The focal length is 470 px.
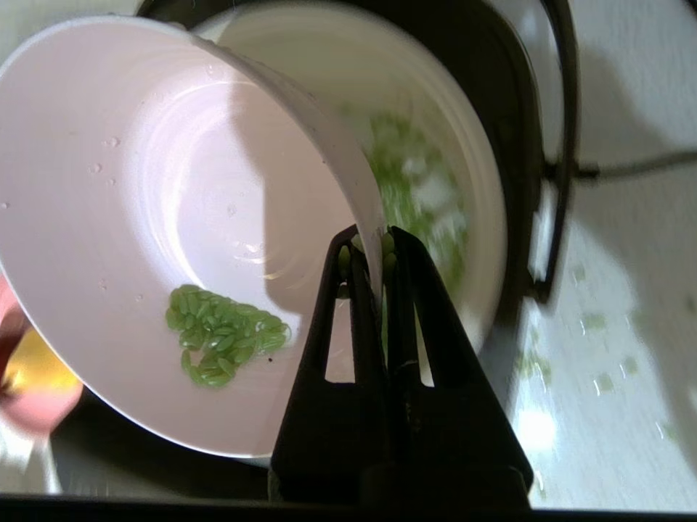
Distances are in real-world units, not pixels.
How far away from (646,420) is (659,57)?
0.853 ft

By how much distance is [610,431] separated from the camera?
353 mm

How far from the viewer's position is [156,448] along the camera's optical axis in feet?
0.824

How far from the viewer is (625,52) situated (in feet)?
1.108

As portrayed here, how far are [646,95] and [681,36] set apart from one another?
4.2 cm

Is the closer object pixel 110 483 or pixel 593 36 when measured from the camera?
pixel 110 483

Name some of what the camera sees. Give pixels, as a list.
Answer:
- pale pink bowl (155, 232)

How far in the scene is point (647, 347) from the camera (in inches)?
13.61

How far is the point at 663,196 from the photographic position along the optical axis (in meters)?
0.342

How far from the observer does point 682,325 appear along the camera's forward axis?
0.338 meters

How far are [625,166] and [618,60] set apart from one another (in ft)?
0.248

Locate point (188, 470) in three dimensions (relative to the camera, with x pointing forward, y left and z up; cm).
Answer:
(24.7, 8.6, -11.3)

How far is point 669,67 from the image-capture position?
1.090 ft

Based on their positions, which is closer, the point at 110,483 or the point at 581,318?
the point at 110,483

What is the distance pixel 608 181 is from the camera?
0.351 metres

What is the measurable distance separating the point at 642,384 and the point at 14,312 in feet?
2.011

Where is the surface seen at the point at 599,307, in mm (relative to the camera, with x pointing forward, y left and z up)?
(356, -188, -35)
